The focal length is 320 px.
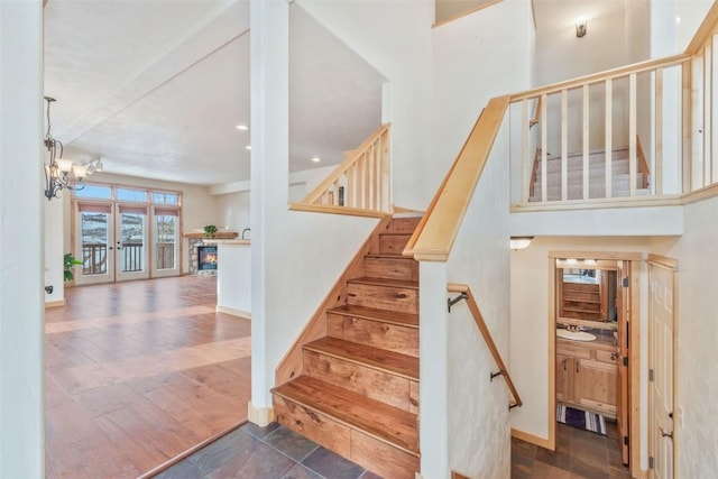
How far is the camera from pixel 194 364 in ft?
9.86

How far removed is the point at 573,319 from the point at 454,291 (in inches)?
200

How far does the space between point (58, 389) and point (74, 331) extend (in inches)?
76.5

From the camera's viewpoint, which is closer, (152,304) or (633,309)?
(633,309)

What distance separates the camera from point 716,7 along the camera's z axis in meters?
1.45

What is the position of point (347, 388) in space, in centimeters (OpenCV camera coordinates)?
(-8, 99, 214)

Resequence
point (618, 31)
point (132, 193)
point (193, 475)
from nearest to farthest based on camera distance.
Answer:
1. point (193, 475)
2. point (618, 31)
3. point (132, 193)

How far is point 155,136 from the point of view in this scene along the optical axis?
524cm

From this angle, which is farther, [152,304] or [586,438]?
[152,304]

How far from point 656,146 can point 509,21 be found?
2.38 m

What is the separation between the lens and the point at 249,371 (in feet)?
9.39

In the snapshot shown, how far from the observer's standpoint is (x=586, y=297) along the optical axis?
5328 mm

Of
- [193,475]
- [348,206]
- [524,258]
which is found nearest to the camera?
[193,475]

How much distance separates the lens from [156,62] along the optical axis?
9.53 ft

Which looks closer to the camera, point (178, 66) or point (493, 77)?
point (178, 66)

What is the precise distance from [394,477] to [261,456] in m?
0.74

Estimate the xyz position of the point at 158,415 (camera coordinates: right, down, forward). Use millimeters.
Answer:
(-1326, 1166, 2133)

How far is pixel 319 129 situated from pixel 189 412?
13.4ft

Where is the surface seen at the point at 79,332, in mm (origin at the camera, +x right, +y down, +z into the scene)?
(-3411, 1135, 3926)

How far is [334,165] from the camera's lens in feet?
24.9

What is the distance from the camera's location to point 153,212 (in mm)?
9156

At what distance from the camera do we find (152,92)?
143 inches

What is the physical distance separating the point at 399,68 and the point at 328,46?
41.8 inches
